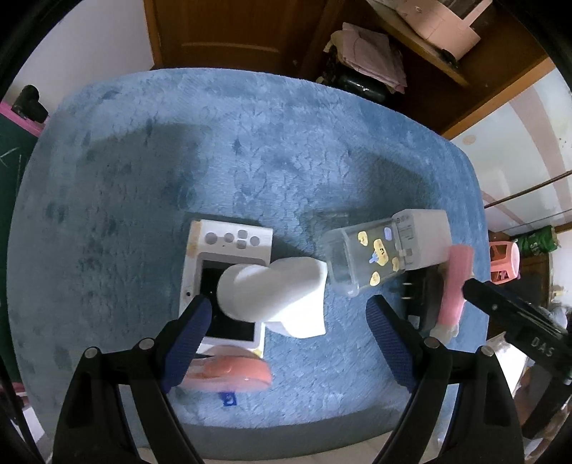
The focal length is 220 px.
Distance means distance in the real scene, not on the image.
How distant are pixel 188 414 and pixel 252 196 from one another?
0.615ft

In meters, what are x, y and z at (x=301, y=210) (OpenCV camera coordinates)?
(0.012, -0.022, 0.172)

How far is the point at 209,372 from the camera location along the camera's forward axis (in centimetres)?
10.7

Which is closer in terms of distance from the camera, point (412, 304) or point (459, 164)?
point (412, 304)

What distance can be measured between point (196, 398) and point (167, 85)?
29.3 cm

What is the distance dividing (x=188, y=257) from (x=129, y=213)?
0.229 feet

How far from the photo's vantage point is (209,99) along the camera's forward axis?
0.172 meters

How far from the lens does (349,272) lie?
138 millimetres

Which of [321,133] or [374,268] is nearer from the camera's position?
[374,268]

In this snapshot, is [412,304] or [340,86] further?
[340,86]

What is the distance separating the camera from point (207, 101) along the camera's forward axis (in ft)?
0.561

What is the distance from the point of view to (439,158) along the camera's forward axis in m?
0.230

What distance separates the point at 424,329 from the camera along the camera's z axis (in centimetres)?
15.8

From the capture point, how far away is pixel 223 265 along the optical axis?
133 millimetres

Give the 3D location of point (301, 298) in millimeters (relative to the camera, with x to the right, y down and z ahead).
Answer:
(8, 35, 125)

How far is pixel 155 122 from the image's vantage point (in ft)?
0.512

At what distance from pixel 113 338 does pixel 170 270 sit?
0.081 meters
